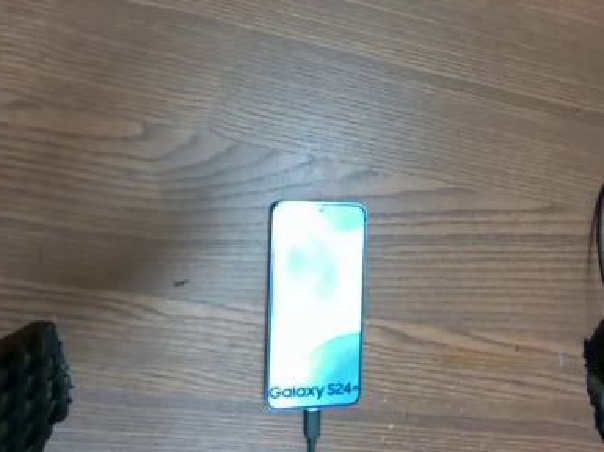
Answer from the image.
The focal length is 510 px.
Operator: Verify: width of the phone at x=317, y=229 > 1 inch? (Y/N)
Robot: Y
Operator: Estimate the physical length of the phone at x=317, y=229 from the picture. Give it in inches.
Robot: 6.1
Operator: From where this photo was taken, how far away is the phone at x=317, y=229 (inches)?
Robot: 15.5
